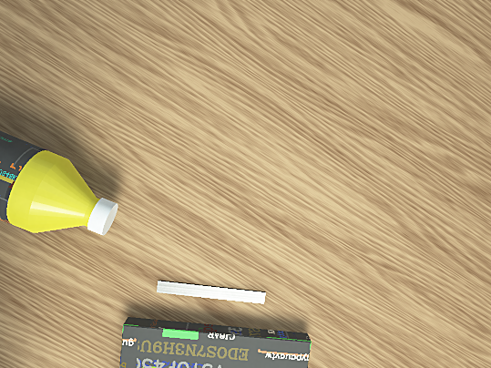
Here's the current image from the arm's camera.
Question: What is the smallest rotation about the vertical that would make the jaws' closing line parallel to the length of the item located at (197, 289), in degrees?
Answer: 7°

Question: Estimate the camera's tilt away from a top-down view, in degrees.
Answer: 4°

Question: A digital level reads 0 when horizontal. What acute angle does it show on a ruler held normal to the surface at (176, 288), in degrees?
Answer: 88°

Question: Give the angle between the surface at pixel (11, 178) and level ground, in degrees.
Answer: 14°

